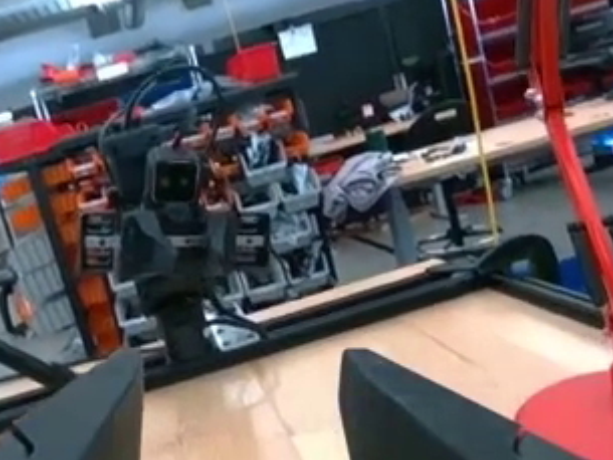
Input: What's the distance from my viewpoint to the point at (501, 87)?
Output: Around 4071 millimetres.
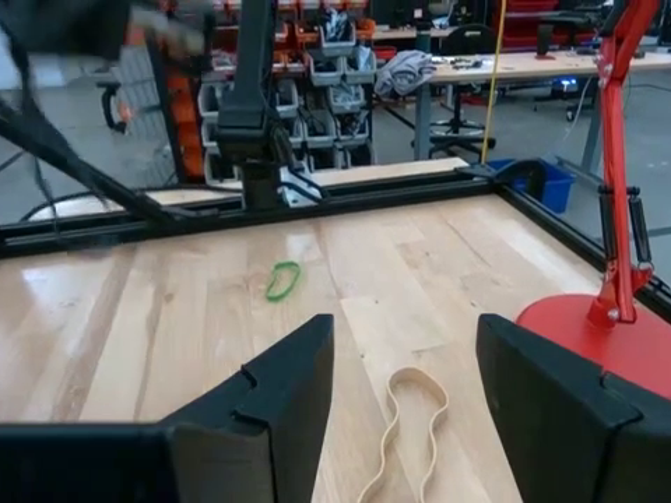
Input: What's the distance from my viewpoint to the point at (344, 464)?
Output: Around 313 millimetres.
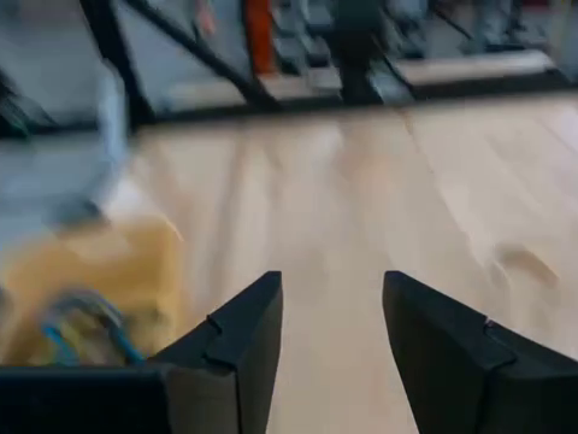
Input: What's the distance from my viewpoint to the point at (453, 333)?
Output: Around 68 millimetres.
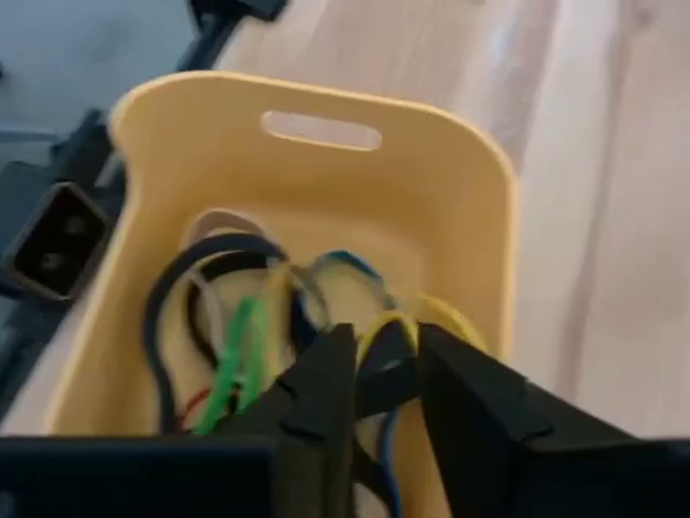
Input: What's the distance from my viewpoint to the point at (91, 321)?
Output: Around 157 millimetres.
